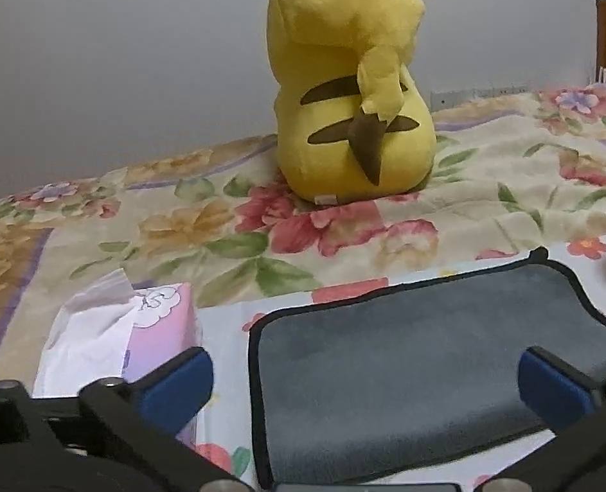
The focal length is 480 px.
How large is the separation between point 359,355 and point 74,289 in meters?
0.397

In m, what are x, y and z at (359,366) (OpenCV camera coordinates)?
(0.042, 0.093, 0.358)

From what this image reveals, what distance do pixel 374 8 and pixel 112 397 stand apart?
1.854ft

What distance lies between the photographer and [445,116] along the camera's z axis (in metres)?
0.903

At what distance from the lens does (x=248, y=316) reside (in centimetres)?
45.3

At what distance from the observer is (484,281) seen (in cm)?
43.3

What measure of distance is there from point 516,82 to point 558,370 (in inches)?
72.65

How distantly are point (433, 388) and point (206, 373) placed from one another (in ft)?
0.740

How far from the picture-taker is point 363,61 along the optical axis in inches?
22.31

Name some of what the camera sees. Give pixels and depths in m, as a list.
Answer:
- yellow plush toy (351, 66): 0.597 m
- pink tissue box (126, 343): 0.338 m
- grey towel (415, 361): 0.351 m

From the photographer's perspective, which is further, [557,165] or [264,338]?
[557,165]

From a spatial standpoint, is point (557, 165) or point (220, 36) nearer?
point (557, 165)

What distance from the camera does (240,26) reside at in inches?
57.45

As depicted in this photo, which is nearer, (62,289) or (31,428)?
(31,428)

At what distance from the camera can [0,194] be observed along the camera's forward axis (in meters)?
1.616

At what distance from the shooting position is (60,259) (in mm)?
625

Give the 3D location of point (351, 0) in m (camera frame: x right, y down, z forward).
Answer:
(0.052, -0.303, 0.534)

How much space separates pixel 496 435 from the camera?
0.934ft
